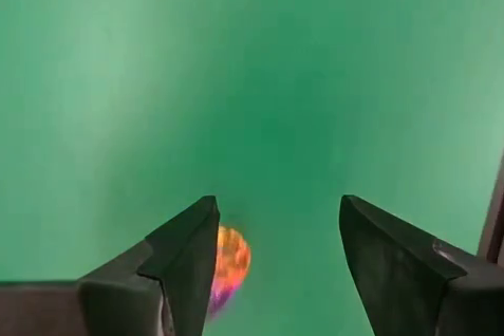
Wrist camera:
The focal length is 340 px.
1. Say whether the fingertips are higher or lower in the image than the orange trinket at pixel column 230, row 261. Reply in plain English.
The fingertips are higher in the image.
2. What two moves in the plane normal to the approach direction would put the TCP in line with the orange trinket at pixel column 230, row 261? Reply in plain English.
That's 0.017m left and 0.038m down.
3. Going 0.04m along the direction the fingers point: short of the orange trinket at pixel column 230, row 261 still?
no
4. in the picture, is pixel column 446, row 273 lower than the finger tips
Yes.
